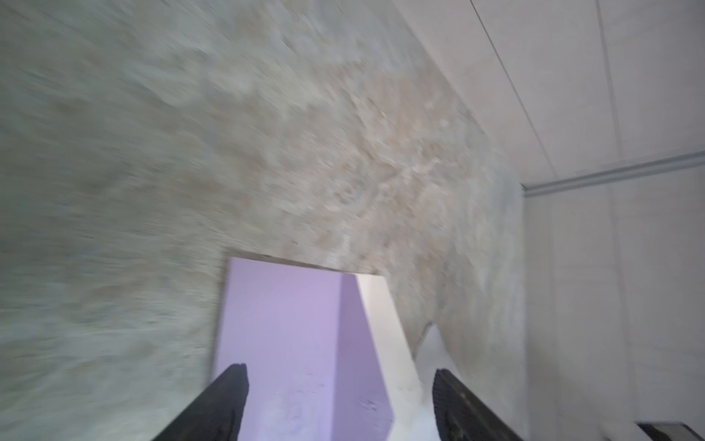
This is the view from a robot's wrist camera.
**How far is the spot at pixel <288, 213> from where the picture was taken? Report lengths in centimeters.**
22.2 centimeters

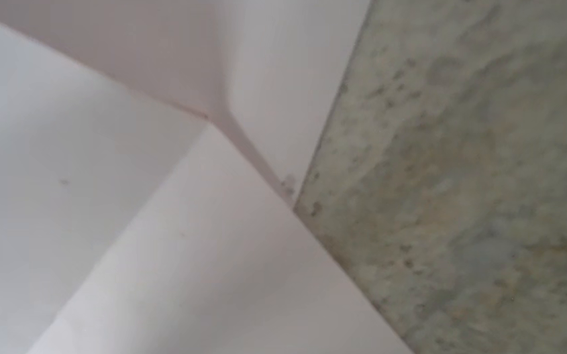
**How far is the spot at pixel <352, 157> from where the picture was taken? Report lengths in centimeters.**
7.8 centimeters

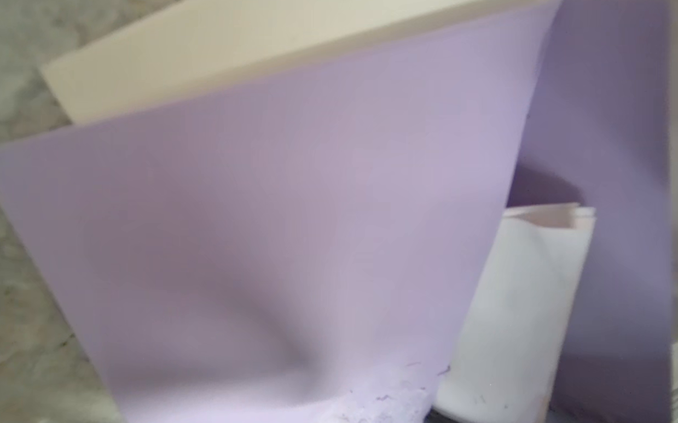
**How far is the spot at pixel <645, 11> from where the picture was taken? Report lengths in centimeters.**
8.9 centimeters

